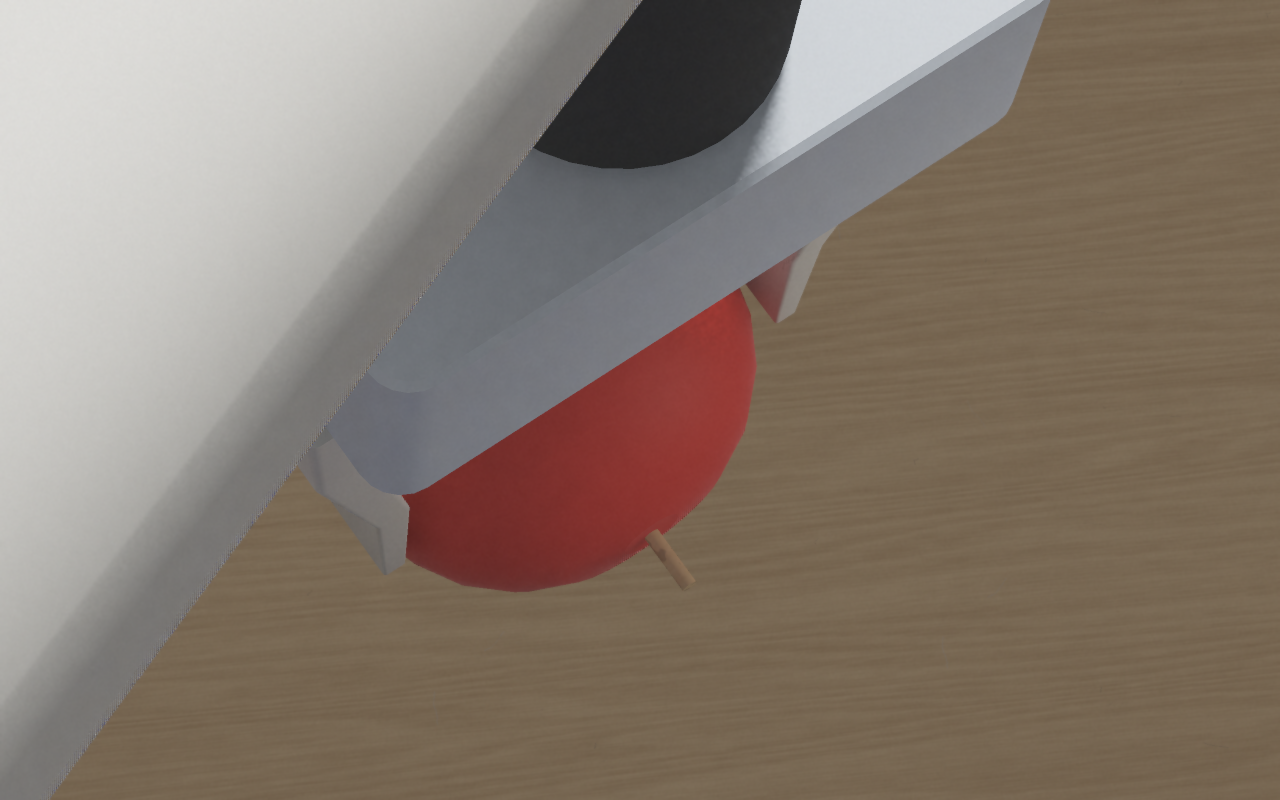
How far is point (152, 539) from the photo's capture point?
0.374m

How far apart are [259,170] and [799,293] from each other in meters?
0.371

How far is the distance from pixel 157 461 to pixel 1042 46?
196.9cm

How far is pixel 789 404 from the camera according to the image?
2196 millimetres

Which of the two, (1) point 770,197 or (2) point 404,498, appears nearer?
(1) point 770,197

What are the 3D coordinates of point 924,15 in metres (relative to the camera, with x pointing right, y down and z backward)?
(0.036, -0.049, -0.625)

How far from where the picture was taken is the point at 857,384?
7.237ft

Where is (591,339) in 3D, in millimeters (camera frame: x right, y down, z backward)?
(-6, -8, -630)

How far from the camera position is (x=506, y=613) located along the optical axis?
2120mm

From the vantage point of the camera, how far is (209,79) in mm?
383

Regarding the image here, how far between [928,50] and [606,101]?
5.2cm

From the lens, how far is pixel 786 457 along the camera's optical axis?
218.0 centimetres

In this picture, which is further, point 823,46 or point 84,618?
point 823,46

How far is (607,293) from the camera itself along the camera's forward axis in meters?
0.617

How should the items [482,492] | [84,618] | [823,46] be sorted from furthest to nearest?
[482,492] → [823,46] → [84,618]

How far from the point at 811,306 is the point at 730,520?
12.3 cm

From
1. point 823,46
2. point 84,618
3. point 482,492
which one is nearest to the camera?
point 84,618

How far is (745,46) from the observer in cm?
58.8

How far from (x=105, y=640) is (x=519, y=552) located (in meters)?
0.365

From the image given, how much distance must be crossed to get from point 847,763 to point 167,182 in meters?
1.738

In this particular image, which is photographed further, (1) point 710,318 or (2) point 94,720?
(1) point 710,318

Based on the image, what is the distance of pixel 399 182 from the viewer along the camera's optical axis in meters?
0.397

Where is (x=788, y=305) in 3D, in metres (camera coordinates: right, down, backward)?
(0.023, -0.015, -0.753)
